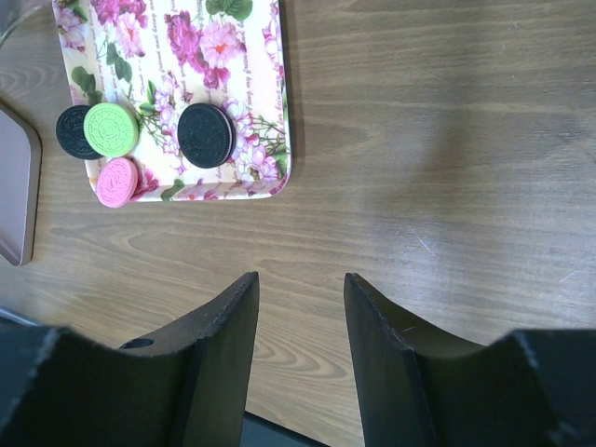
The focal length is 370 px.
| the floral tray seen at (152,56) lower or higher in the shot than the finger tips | higher |
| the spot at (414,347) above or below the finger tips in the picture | below |
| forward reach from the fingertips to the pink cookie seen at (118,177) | 15cm |
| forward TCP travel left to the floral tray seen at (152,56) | 20cm |
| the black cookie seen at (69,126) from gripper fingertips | 27cm |
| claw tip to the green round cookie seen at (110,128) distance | 24cm |
